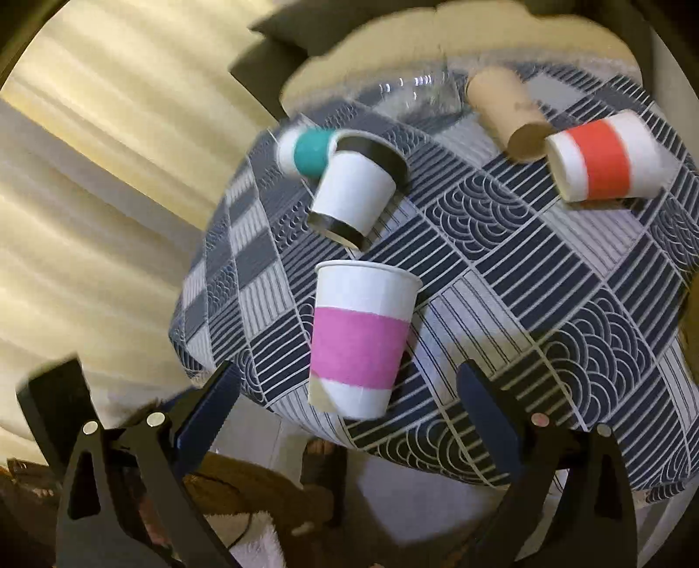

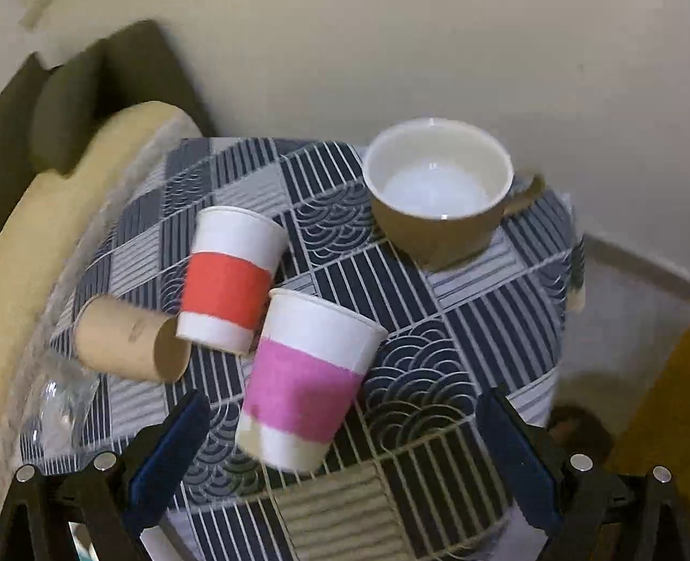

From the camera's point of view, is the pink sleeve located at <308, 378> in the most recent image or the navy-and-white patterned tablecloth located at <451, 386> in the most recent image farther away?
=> the navy-and-white patterned tablecloth
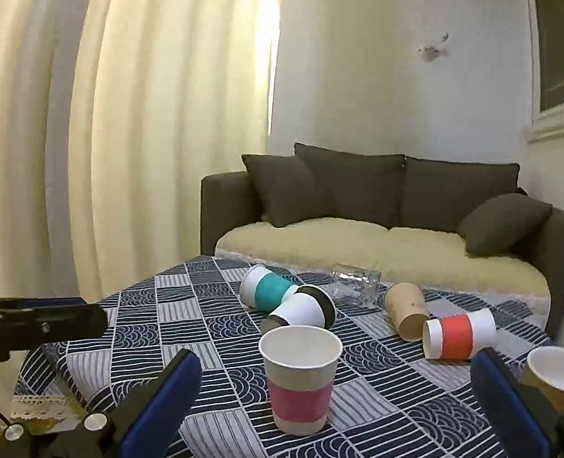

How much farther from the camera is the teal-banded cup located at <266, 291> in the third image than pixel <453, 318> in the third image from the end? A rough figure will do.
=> 34 cm
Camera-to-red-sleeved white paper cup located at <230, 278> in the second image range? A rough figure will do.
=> 21 cm
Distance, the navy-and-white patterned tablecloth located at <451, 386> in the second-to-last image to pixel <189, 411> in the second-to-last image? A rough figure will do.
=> 16 cm
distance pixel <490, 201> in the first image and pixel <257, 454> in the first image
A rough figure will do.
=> 92 cm
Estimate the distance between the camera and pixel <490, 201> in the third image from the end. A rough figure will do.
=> 20 cm
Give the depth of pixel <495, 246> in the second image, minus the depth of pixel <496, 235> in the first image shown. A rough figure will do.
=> 6 cm
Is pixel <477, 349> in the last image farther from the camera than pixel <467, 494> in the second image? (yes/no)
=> yes
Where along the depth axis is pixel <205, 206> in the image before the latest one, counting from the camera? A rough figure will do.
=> 33 cm
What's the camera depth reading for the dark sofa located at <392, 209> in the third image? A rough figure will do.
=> 147 cm
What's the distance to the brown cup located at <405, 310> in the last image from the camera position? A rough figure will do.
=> 45 cm
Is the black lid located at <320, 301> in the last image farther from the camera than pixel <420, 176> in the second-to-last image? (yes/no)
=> yes
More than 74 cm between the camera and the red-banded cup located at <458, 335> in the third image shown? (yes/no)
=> no
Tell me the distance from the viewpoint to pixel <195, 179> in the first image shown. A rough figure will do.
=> 82 cm
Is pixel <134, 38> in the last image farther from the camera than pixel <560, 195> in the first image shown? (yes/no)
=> yes
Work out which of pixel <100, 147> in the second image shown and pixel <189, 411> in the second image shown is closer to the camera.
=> pixel <189, 411> in the second image shown
